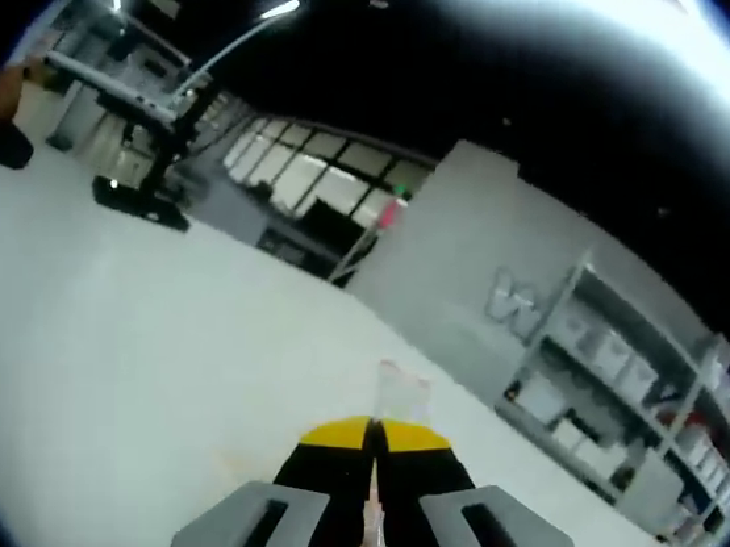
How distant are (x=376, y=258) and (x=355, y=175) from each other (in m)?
1.639

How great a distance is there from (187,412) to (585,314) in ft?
8.268

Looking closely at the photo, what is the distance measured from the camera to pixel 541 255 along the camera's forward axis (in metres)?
2.214

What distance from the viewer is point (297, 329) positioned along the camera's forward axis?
385 mm

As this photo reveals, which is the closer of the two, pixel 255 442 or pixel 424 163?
pixel 255 442

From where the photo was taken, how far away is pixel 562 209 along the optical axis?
7.309 ft

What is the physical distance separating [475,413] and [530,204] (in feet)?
8.287

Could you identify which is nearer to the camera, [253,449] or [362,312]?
[253,449]

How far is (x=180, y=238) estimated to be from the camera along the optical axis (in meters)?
0.357

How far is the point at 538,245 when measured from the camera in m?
2.252

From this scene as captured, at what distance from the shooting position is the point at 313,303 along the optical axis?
565mm

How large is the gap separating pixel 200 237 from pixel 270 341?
0.267 meters

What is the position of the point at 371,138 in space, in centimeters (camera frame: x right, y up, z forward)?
(10.5, 216.4, 408.8)

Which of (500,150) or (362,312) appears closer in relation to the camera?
(362,312)

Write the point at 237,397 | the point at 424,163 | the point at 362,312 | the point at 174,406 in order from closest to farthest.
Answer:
the point at 174,406 → the point at 237,397 → the point at 362,312 → the point at 424,163

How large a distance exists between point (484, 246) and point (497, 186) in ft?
2.366

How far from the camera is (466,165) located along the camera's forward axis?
9.191 ft

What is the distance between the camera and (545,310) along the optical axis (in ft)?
6.799

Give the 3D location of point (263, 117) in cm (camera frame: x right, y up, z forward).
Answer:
(-204.5, 320.0, 475.6)

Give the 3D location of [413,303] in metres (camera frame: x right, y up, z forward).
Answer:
(0.462, -0.279, 2.603)

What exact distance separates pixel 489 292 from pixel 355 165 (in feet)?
8.998

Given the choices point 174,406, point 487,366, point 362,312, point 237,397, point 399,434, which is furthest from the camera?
point 487,366

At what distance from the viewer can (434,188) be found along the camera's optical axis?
113.30 inches
